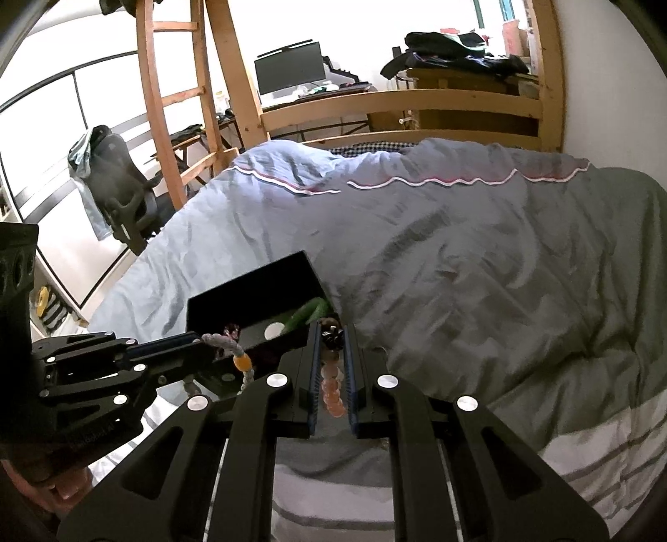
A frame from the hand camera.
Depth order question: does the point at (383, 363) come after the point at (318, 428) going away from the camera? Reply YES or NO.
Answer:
NO.
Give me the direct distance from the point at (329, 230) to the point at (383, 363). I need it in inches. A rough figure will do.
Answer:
14 in.
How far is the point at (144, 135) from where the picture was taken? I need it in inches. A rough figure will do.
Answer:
68 in.
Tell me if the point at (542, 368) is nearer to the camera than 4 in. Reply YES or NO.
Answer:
NO.
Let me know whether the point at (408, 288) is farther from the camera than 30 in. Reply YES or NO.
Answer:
NO.
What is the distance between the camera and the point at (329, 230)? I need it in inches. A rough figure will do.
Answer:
17 in.
